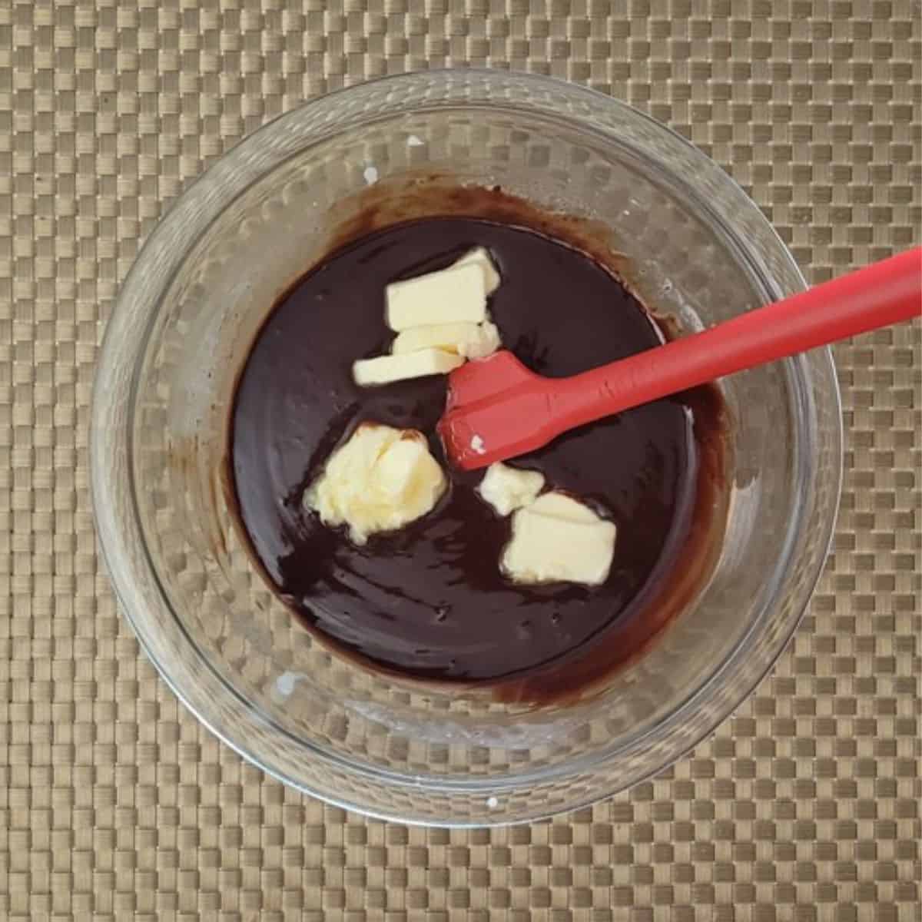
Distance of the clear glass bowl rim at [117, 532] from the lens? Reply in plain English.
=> Along the camera's viewing axis, the clear glass bowl rim at [117, 532] is 59.5 cm out.
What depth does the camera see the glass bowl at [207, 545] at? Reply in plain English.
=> The glass bowl at [207, 545] sits 62.0 cm from the camera.
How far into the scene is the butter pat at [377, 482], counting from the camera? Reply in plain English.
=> Along the camera's viewing axis, the butter pat at [377, 482] is 59.3 cm out.
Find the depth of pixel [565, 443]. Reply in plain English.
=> Pixel [565, 443] appears at a camera distance of 60.5 cm.
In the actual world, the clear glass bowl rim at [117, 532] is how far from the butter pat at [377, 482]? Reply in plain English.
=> Straight-line distance, the clear glass bowl rim at [117, 532] to the butter pat at [377, 482]: 8.1 cm.
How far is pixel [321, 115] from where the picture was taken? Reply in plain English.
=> Along the camera's viewing axis, pixel [321, 115] is 59.1 cm out.
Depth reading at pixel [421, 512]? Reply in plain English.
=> Pixel [421, 512] lies at roughly 60.2 cm from the camera.
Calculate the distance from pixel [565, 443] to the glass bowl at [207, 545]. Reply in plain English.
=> The vector from pixel [565, 443] to the glass bowl at [207, 545] has a length of 11.8 cm.
